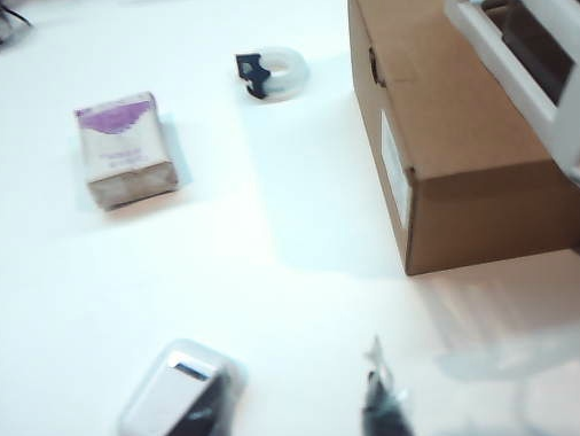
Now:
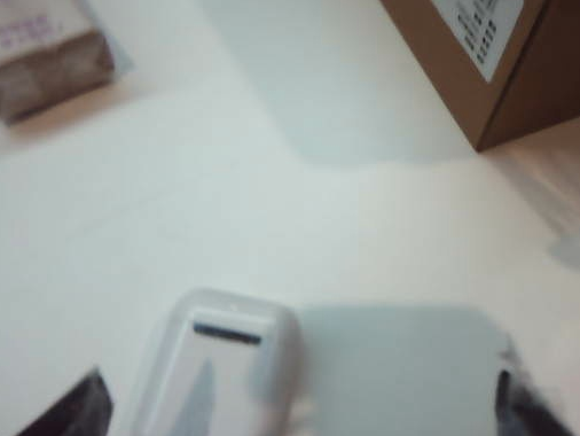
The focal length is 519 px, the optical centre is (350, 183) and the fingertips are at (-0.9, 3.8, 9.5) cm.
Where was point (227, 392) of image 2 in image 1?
[176, 406]
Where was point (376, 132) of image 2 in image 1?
[339, 250]
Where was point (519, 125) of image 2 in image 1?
[437, 262]
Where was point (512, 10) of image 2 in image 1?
[405, 191]
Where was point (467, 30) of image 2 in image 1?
[396, 192]
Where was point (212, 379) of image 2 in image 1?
[171, 396]
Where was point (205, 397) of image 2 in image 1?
[164, 406]
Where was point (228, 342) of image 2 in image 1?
[187, 375]
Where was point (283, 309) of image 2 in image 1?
[229, 360]
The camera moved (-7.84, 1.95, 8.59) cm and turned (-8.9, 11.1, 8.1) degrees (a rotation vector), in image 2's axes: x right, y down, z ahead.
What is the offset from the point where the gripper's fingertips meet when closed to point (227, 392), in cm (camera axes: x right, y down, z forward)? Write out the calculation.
Match in image 1: (176, 406)
Lens distortion: small
With the camera's turn undone = (176, 406) rotated by (8.9, -11.1, -8.1) degrees = (99, 359)
Parallax in x = 99 - 227 = -128 px
Pixels from centre = 99 - 350 = -251 px
Depth = (focal length · move right - pixels from centre · move ahead) / parallax = (519 · (-7.84) - (-251) · 8.59) / (-128) = (-4068.96 - (-2156.09)) / (-128) = -1912.87 / (-128) = 14.9 cm
Right of the camera = (x - centre x) · depth / focal length = (227 - 350) · 14.9 / 519 = -3.5 cm
Down from the camera = (y - centre y) · depth / focal length = (392 - 183) · 14.9 / 519 = 6.0 cm
From the fingertips = (right, down, depth) - fingertips = (-3.5, 6.0, 14.9) - (-0.9, 3.8, 9.5) = (-2.6, 2.2, 5.4) cm
Would closing now pinch that exact spot? no
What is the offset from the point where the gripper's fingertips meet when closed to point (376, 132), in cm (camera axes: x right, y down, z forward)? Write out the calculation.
Match in image 1: (339, 250)
Lens distortion: small
With the camera's turn undone = (339, 250) rotated by (8.9, -11.1, -8.1) degrees = (241, 178)
Parallax in x = 241 - 376 = -135 px
Pixels from centre = 241 - 350 = -109 px
Depth = (focal length · move right - pixels from centre · move ahead) / parallax = (519 · (-7.84) - (-109) · 8.59) / (-135) = (-4068.96 - (-936.31)) / (-135) = -3132.65 / (-135) = 23.2 cm
Right of the camera = (x - centre x) · depth / focal length = (376 - 350) · 23.2 / 519 = 1.2 cm
Down from the camera = (y - centre y) · depth / focal length = (132 - 183) · 23.2 / 519 = -2.3 cm
From the fingertips = (right, down, depth) - fingertips = (1.2, -2.3, 23.2) - (-0.9, 3.8, 9.5) = (2.1, -6.1, 13.7) cm
Would closing now pinch that exact spot? no
